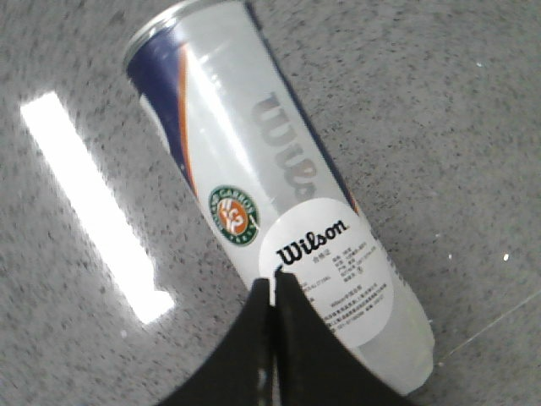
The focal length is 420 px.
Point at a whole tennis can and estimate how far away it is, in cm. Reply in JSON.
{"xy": [276, 203], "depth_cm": 18.0}
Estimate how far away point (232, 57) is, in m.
0.174
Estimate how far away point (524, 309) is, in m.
0.282
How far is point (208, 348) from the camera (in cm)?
25.3
